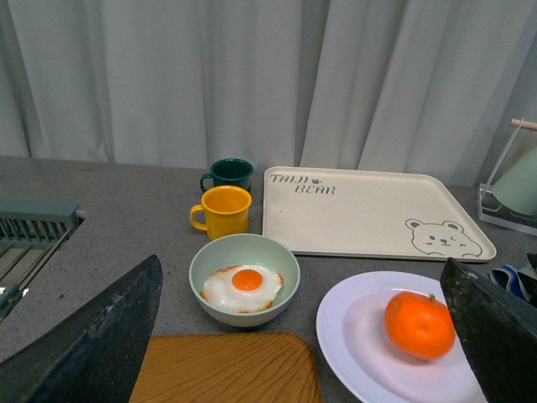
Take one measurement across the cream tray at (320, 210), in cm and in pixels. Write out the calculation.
Actual span ≈ 38.4 cm
Edge pixels: (263, 209), (471, 219)
Apparent span = √((471 - 263)² + (219 - 209)²) = 208 px
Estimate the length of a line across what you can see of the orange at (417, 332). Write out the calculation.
Actual span ≈ 6.6 cm
Edge pixels: (414, 356), (424, 296)
Apparent span = √((424 - 414)² + (356 - 296)²) = 61 px
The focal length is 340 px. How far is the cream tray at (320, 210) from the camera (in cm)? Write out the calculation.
Depth = focal length · actual span / apparent span = 340 · 38.4 / 208 = 62.8 cm
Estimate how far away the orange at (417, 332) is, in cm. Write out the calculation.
Depth = focal length · actual span / apparent span = 340 · 6.6 / 61 = 36.8 cm
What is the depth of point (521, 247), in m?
0.57
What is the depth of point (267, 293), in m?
0.42
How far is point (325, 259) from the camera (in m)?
0.52
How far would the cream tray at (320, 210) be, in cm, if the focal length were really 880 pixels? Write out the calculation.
Depth = focal length · actual span / apparent span = 880 · 38.4 / 208 = 162.5 cm
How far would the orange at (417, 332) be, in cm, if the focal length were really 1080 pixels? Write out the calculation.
Depth = focal length · actual span / apparent span = 1080 · 6.6 / 61 = 116.9 cm
